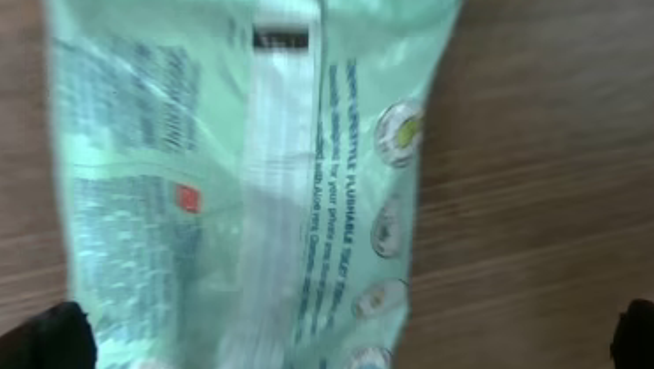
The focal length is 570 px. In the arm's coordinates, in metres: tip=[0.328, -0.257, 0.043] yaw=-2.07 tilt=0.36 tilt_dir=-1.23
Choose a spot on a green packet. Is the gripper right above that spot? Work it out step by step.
Green packet: pixel (244, 69)
Going straight down, the gripper lands at: (321, 265)
Error right in the picture ≈ -0.015 m
Error up in the picture ≈ 0.042 m
Picture right, in the arm's axes = (cos(yaw), sin(yaw)) = (cos(-2.07), sin(-2.07)) = (-0.479, -0.878)
Picture up, in the arm's axes = (-sin(yaw), cos(yaw)) = (0.878, -0.479)
Move = error right × picture right + error up × picture up = -0.015 × (-0.479, -0.878) + 0.042 × (0.878, -0.479) = (0.044, -0.007) m
Target = tip + move = (0.328, -0.257) + (0.044, -0.007) = (0.372, -0.264) m
Distance to move = √(0.044² + (-0.007)²) = 0.045 m
Lined up (within 0.02 m)? 0.045 ≥ 0.02, so no
